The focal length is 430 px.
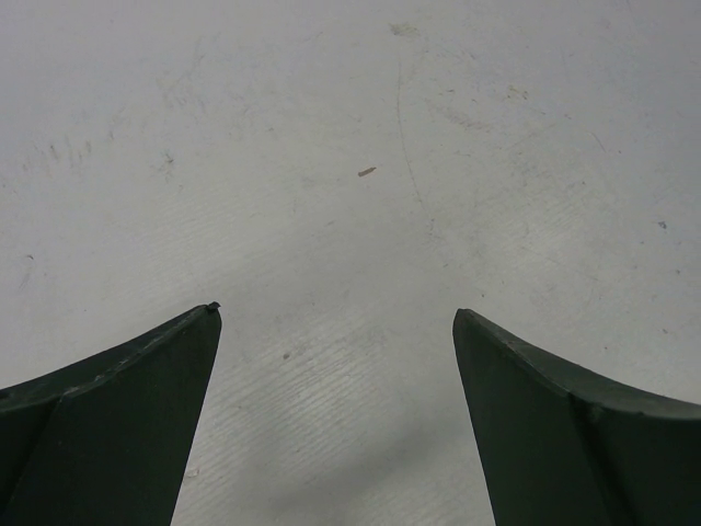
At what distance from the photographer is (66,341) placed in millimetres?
224

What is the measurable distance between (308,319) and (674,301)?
0.679 ft

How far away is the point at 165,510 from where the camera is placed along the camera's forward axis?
0.110m

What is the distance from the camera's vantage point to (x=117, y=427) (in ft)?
0.286

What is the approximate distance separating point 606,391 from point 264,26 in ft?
1.078

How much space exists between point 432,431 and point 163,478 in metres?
0.140

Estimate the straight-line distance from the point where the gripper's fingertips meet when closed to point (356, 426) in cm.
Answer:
8.9

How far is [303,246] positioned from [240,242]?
0.037 metres

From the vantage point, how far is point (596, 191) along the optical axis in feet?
0.880

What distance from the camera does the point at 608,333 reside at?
0.234m

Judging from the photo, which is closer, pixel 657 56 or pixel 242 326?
pixel 242 326

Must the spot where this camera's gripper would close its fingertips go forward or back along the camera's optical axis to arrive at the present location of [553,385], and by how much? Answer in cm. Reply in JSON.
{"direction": "back", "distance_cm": 6.8}

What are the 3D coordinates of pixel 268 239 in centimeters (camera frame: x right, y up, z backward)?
(-4.6, 1.7, -25.0)

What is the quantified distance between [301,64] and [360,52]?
0.044 metres

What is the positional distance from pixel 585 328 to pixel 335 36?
0.257m

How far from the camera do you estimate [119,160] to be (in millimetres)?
267

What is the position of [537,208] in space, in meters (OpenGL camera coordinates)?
(0.116, 0.036, -0.262)

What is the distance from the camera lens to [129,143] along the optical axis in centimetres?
27.2

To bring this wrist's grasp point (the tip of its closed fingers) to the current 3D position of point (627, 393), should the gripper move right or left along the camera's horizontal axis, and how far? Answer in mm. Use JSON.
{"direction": "right", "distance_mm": 55}

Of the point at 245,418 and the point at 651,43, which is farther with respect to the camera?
the point at 651,43

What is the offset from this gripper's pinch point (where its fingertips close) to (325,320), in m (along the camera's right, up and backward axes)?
(-0.007, -0.011, -0.083)

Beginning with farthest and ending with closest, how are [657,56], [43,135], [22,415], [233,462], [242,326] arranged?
[657,56] > [43,135] > [242,326] > [233,462] > [22,415]

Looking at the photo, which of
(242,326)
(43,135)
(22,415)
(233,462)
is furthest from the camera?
(43,135)

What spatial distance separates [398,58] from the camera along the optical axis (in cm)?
30.6

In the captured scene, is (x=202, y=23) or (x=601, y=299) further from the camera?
(x=202, y=23)

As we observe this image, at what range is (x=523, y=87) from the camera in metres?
0.299

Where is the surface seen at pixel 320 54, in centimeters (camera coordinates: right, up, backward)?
(-2.0, 15.2, -30.5)
